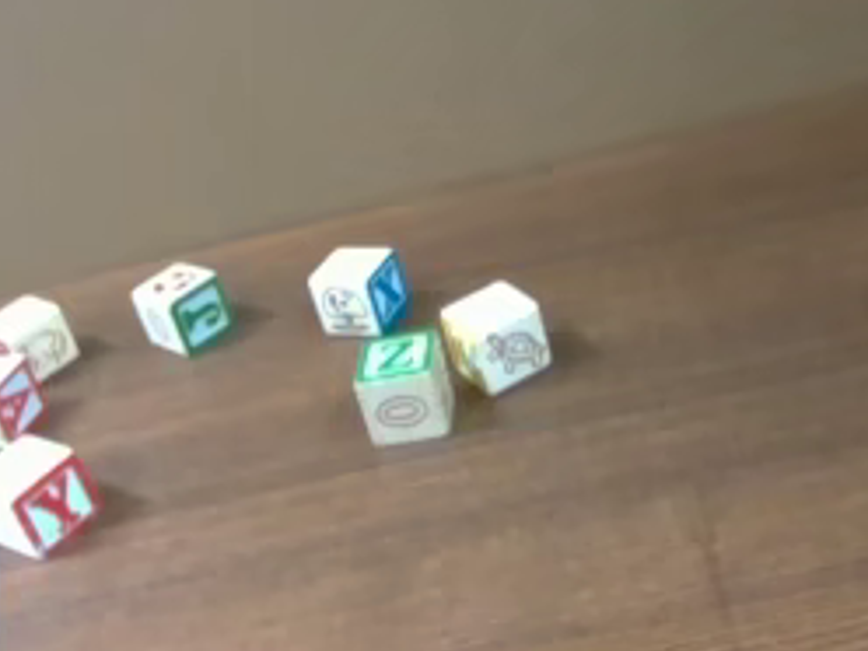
How wide must the gripper open to fit around the green-faced cube at <400, 379> (cm)? Number only.
3.6
Next, the distance between the green-faced cube at <400, 379> and the white cube at <36, 495>. (Unit: cm) Number only.
13.9
